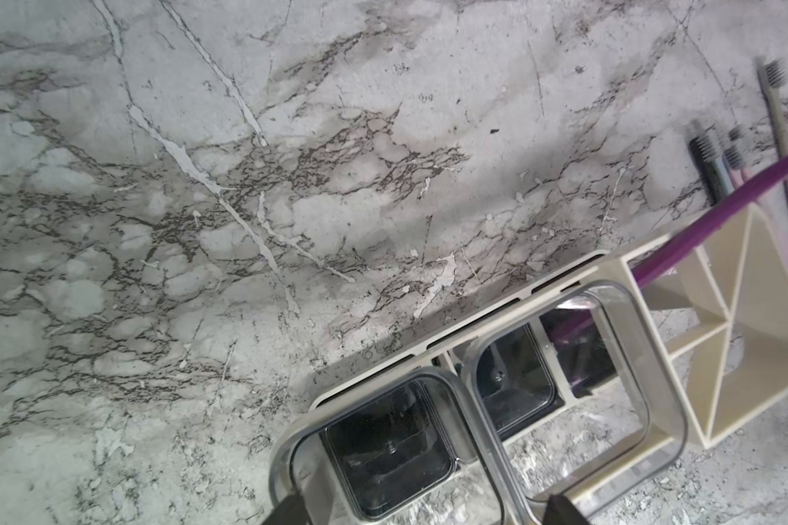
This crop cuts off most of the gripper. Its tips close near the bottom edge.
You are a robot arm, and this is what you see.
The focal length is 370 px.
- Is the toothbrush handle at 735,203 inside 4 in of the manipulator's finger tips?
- nope
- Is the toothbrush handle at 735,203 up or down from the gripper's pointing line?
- up
